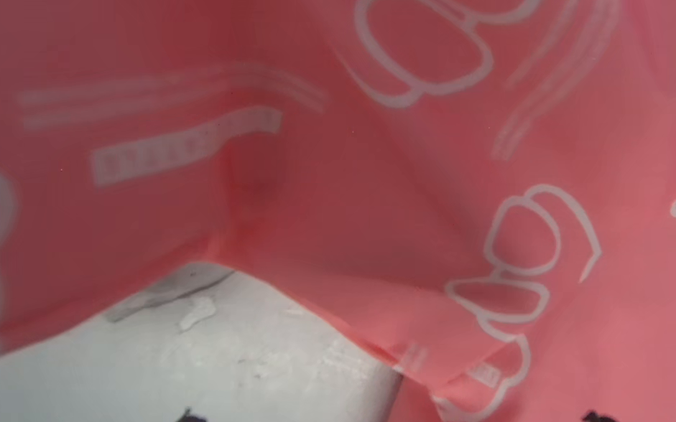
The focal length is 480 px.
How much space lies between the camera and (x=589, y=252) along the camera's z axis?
12.0 cm

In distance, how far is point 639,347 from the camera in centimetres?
13.7

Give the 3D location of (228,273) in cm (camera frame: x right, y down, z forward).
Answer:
(-2.7, 1.5, 13.1)

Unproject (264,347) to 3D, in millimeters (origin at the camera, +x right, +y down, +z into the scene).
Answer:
(-18, 34, 137)

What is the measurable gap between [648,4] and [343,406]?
0.415 feet

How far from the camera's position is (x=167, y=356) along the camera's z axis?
0.441 feet

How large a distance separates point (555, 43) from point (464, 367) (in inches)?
3.03

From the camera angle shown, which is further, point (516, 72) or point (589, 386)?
point (589, 386)

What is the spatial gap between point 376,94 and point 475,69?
0.023 m

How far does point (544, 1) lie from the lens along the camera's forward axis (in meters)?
0.096

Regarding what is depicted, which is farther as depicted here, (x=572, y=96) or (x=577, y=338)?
(x=577, y=338)

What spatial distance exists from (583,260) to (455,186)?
4.2 cm

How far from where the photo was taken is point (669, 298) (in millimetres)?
132

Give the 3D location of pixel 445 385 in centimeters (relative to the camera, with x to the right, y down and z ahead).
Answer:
(2.8, 4.2, 12.5)

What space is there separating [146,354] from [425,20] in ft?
0.338

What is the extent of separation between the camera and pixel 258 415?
0.468 feet

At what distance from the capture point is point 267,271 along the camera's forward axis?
11.6cm

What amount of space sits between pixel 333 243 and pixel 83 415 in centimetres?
7.8

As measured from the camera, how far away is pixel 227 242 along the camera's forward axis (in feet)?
0.386

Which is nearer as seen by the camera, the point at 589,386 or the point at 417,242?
the point at 417,242

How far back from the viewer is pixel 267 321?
136 millimetres
